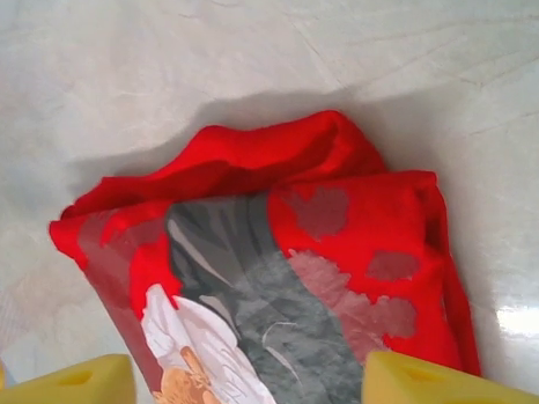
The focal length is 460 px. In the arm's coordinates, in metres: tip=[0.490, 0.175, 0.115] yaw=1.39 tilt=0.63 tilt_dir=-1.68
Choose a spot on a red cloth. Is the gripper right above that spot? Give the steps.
Red cloth: at (359, 229)
Going straight down, the gripper lands at: (378, 227)
Offset right in the image ≈ -0.006 m
Offset up in the image ≈ -0.002 m
Image right, in the arm's axes = (cos(yaw), sin(yaw)) = (cos(1.39), sin(1.39)) = (0.180, 0.984)
Image up, in the arm's axes = (-sin(yaw), cos(yaw)) = (-0.984, 0.180)
Move = offset right × image right + offset up × image up = -0.006 × (0.180, 0.984) + (-0.002) × (-0.984, 0.180) = (0.001, -0.006) m
New position = tip + move = (0.490, 0.175) + (0.001, -0.006) = (0.491, 0.169) m
Distance to move = √(0.001² + (-0.006)²) = 0.006 m
Lined up (within 0.02 m)? 0.006 < 0.02, so yes
